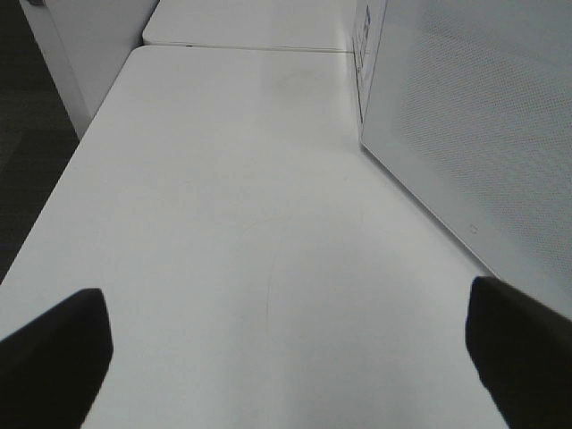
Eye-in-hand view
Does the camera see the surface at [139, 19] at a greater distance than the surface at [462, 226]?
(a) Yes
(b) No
a
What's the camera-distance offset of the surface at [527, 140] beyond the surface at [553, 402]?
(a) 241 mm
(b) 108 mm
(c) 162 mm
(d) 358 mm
a
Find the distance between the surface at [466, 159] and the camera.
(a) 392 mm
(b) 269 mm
a
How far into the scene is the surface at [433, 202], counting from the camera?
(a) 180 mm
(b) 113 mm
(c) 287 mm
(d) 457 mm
d
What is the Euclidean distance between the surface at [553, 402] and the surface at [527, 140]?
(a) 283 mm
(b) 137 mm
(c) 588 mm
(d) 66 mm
a
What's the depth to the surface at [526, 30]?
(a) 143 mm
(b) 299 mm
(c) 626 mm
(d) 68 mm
b
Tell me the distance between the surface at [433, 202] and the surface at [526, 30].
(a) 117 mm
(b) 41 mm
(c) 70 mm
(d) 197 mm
d
